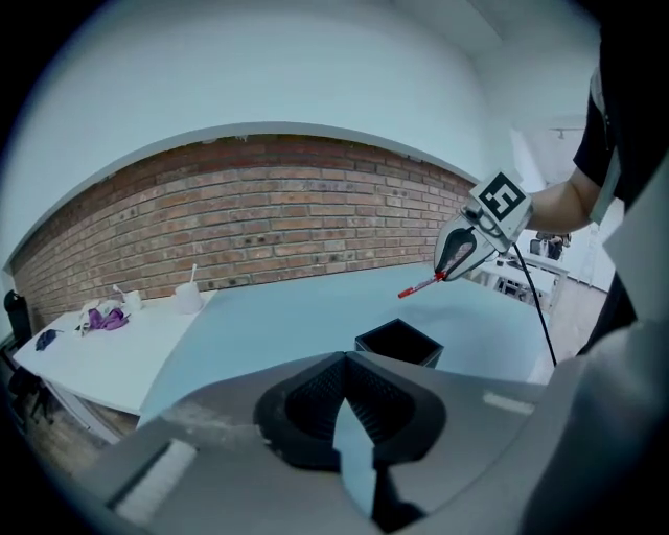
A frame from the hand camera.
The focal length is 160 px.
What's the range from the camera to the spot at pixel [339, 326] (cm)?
About 40.9 cm from the camera.
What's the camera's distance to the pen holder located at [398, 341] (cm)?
23.0 cm or so.
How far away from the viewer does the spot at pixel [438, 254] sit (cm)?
Around 25.1 cm.
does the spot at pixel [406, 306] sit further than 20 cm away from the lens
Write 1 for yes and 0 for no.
1
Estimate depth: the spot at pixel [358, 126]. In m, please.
It's roughly 0.525 m from the lens.
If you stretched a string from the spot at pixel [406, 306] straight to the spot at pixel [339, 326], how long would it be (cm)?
That's roughly 23.7 cm.
